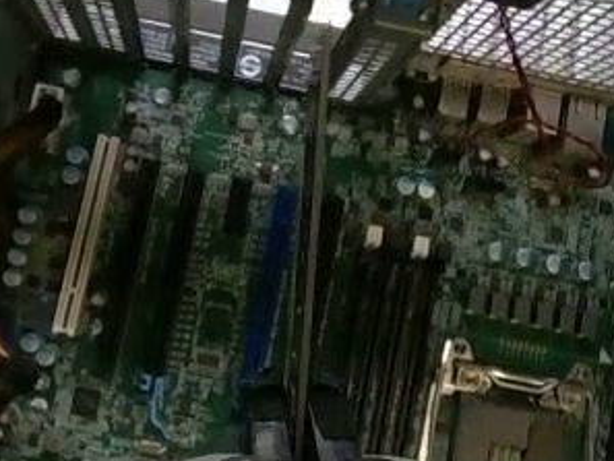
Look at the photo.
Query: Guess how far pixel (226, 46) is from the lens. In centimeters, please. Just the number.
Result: 31.5
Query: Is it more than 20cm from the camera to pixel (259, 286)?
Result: yep
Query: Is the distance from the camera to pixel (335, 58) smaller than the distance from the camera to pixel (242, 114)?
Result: yep
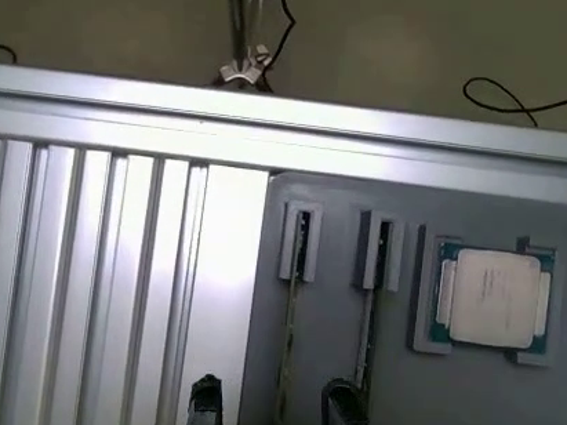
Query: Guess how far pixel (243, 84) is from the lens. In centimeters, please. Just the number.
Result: 75.1
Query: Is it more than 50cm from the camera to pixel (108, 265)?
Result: nope
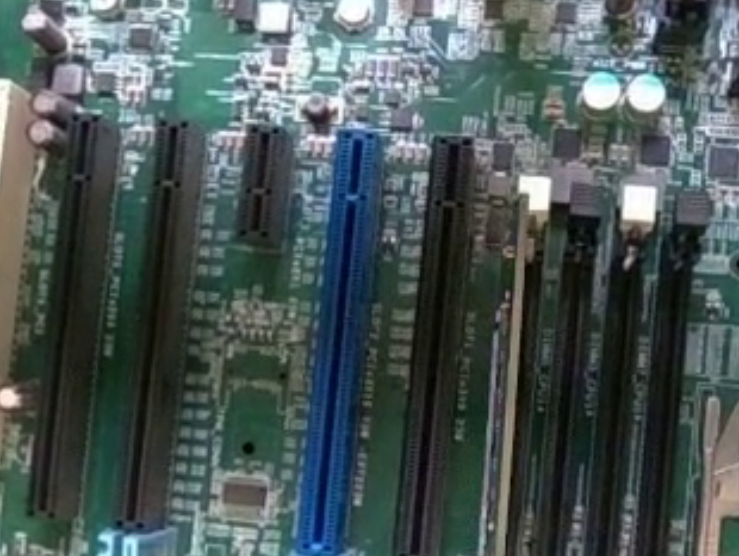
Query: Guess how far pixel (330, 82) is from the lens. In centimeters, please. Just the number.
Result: 21.6
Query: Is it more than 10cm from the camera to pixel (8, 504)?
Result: yep
